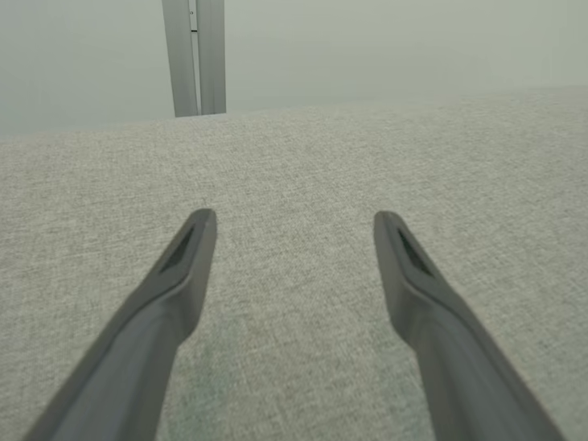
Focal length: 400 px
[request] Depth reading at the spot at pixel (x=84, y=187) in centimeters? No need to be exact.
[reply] 17 centimetres
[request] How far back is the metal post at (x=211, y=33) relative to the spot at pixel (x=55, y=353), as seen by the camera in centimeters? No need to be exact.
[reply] 40 centimetres
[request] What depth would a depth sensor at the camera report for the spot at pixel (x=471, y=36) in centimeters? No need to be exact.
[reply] 68 centimetres
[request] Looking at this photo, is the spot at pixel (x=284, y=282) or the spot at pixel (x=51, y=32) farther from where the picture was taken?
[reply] the spot at pixel (x=51, y=32)
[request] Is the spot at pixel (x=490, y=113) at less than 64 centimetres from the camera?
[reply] yes
